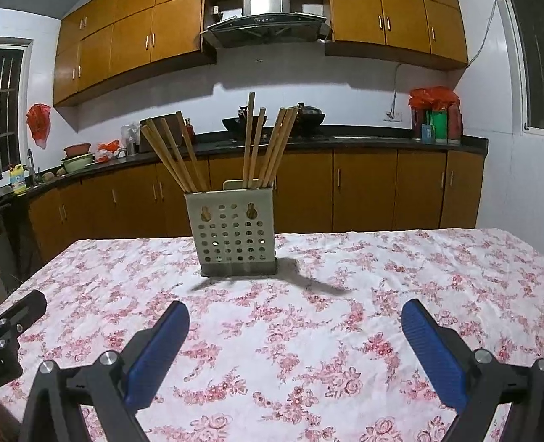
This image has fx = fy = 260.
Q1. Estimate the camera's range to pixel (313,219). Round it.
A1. roughly 1.6m

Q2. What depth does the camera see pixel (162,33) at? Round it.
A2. roughly 1.4m

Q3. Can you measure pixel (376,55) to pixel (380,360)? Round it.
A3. roughly 2.1m

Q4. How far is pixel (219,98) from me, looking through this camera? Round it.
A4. roughly 1.9m

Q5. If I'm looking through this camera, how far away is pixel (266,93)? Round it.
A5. roughly 1.9m

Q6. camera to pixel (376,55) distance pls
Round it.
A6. roughly 1.6m

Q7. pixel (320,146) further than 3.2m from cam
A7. no

